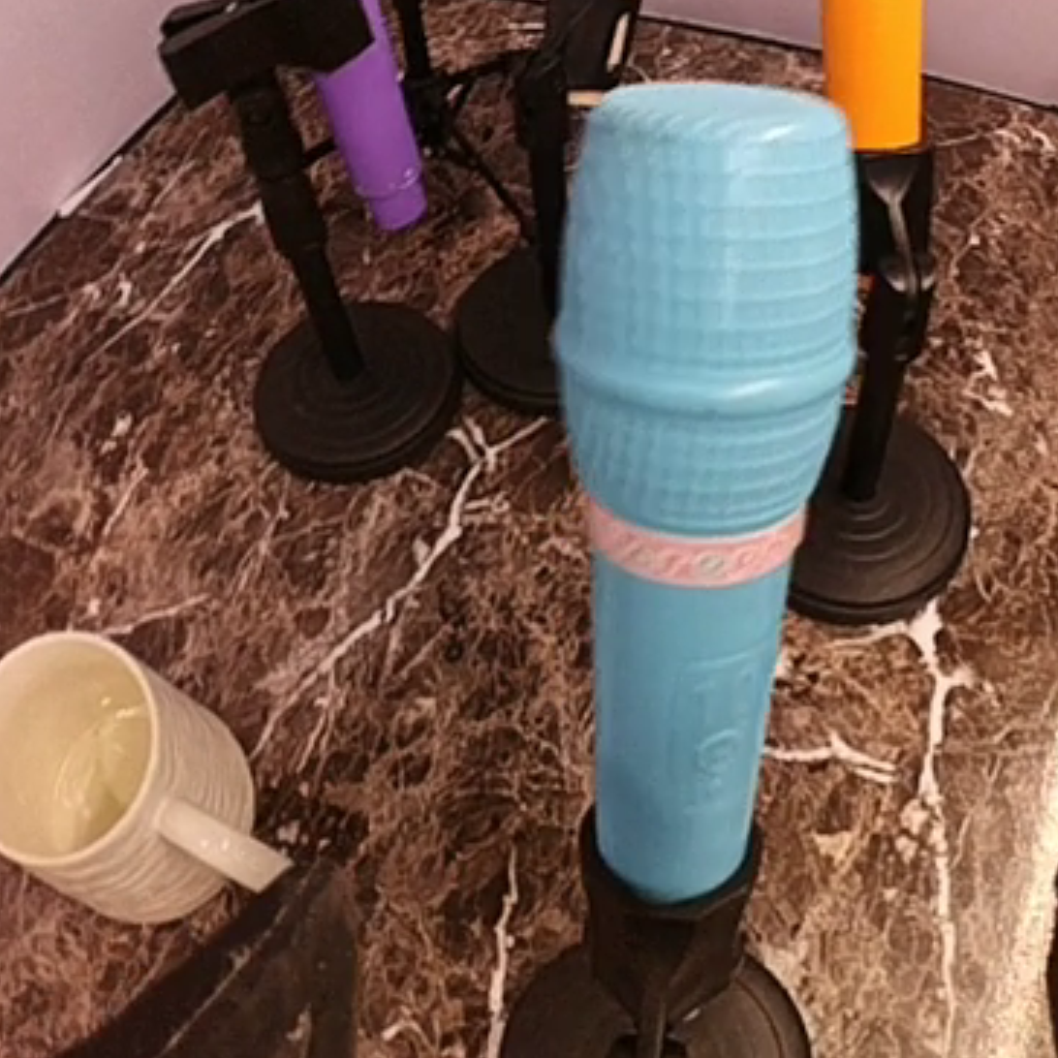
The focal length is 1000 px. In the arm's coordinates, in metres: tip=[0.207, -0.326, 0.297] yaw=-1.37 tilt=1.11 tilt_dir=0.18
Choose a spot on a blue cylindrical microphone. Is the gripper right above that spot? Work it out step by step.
Blue cylindrical microphone: at (701, 341)
Spot straight below the gripper: (679, 1003)
Offset right in the image ≈ -0.001 m
Offset up in the image ≈ 0.072 m
Image right, in the arm's axes = (cos(yaw), sin(yaw)) = (cos(-1.37), sin(-1.37)) = (0.199, -0.980)
Image up, in the arm's axes = (-sin(yaw), cos(yaw)) = (0.980, 0.199)
Move = offset right × image right + offset up × image up = -0.001 × (0.199, -0.980) + 0.072 × (0.980, 0.199) = (0.070, 0.015) m
Goal = tip + move = (0.207, -0.326) + (0.070, 0.015) = (0.277, -0.311) m
Distance to move = √(0.070² + 0.015²) = 0.072 m
Lined up (within 0.02 m)? 0.072 ≥ 0.02, so no
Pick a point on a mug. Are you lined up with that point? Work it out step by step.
Mug: at (103, 780)
Spot straight below the gripper: (679, 1003)
Offset right in the image ≈ -0.232 m
Offset up in the image ≈ 0.076 m
Image right, in the arm's axes = (cos(yaw), sin(yaw)) = (cos(-1.37), sin(-1.37)) = (0.199, -0.980)
Image up, in the arm's axes = (-sin(yaw), cos(yaw)) = (0.980, 0.199)
Move = offset right × image right + offset up × image up = -0.232 × (0.199, -0.980) + 0.076 × (0.980, 0.199) = (0.028, 0.242) m
Goal = tip + move = (0.207, -0.326) + (0.028, 0.242) = (0.235, -0.084) m
Distance to move = √(0.028² + 0.242²) = 0.244 m
Lined up (within 0.02 m)? 0.244 ≥ 0.02, so no
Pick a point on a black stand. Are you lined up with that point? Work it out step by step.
Black stand: at (361, 388)
Spot straight below the gripper: (679, 1003)
Offset right in the image ≈ -0.152 m
Offset up in the image ≈ 0.284 m
Image right, in the arm's axes = (cos(yaw), sin(yaw)) = (cos(-1.37), sin(-1.37)) = (0.199, -0.980)
Image up, in the arm's axes = (-sin(yaw), cos(yaw)) = (0.980, 0.199)
Move = offset right × image right + offset up × image up = -0.152 × (0.199, -0.980) + 0.284 × (0.980, 0.199) = (0.248, 0.205) m
Goal = tip + move = (0.207, -0.326) + (0.248, 0.205) = (0.455, -0.121) m
Distance to move = √(0.248² + 0.205²) = 0.322 m
Lined up (within 0.02 m)? 0.322 ≥ 0.02, so no
